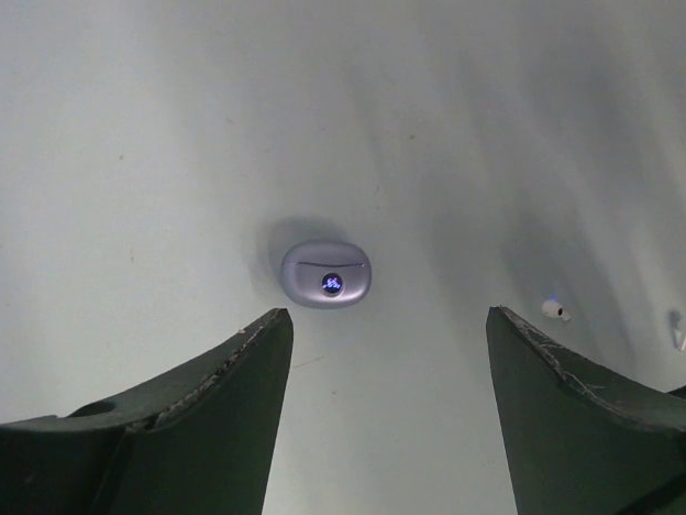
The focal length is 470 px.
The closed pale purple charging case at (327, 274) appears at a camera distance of 32.3 cm.
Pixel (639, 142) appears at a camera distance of 46.9 cm.
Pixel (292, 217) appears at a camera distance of 35.1 cm.
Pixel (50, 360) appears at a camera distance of 29.5 cm.
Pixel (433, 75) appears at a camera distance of 41.0 cm.
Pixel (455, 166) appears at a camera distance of 39.8 cm.
